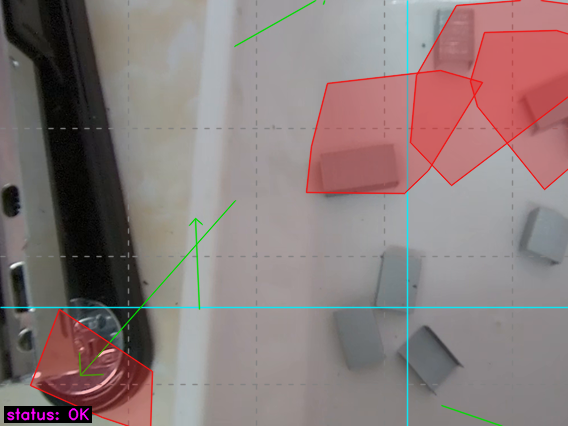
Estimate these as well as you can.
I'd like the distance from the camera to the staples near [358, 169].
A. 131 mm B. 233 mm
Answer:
A
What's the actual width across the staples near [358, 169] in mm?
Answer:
14 mm
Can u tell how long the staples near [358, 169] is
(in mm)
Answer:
26 mm
